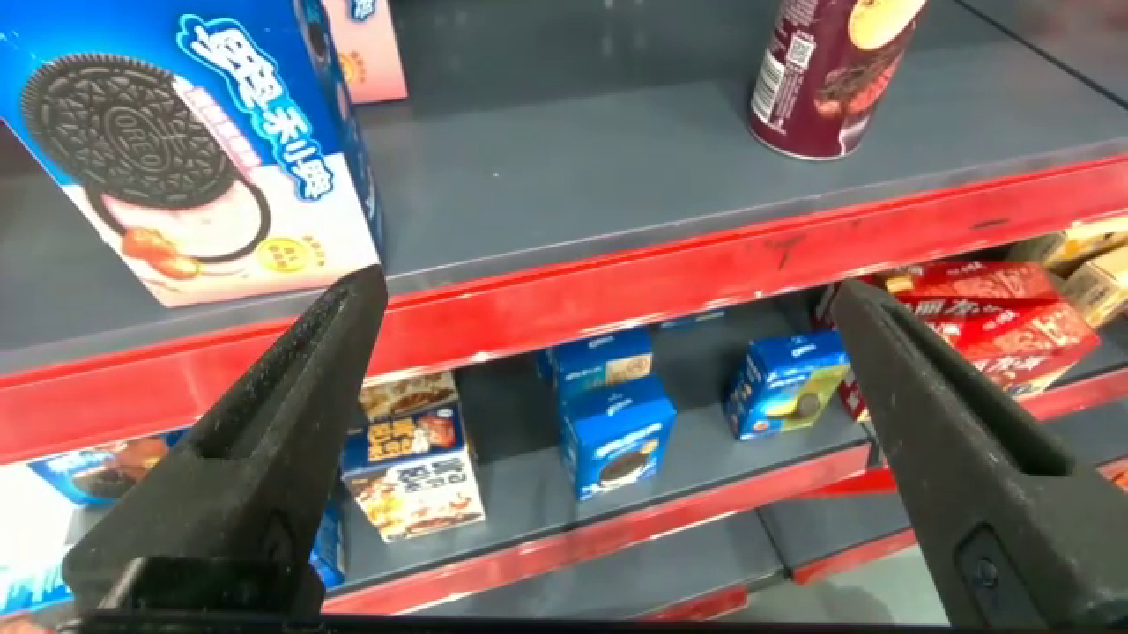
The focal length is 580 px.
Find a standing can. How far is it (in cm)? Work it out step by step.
Pixel: (829, 71)
Endpoints: (766, 45), (886, 88)
Size in the image = √((886 − 766)² + (88 − 45)²) = 127 px
Physical size ≈ 6.5 cm
Depth = focal length × physical size ÷ size in the image = 580 × 6.5 ÷ 127 = 29.7 cm
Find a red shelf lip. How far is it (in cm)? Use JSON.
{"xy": [707, 265], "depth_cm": 29.8}
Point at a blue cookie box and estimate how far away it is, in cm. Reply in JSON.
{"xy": [177, 150], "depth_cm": 19.7}
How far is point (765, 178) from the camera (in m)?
0.307
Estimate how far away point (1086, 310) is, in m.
0.693
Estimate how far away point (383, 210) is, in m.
0.282
